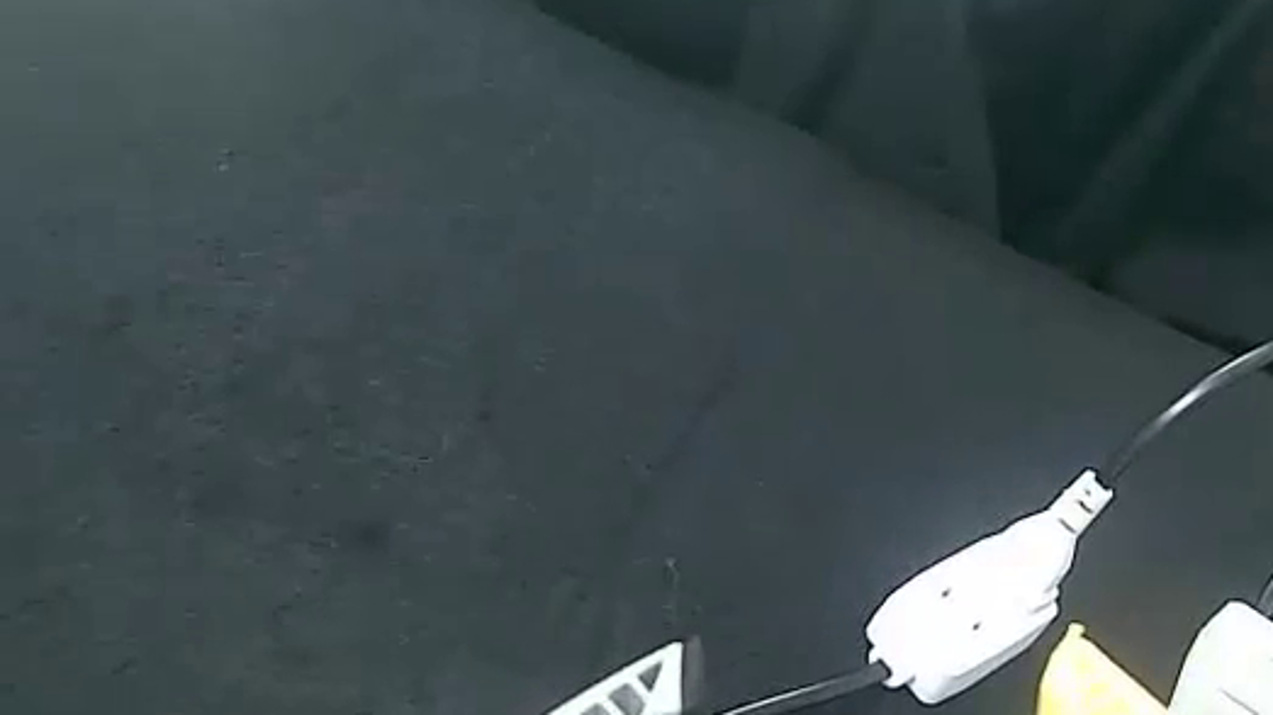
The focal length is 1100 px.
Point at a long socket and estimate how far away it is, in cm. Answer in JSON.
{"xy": [974, 611], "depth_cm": 28.7}
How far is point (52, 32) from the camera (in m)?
0.348
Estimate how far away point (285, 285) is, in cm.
31.1
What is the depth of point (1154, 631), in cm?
33.2
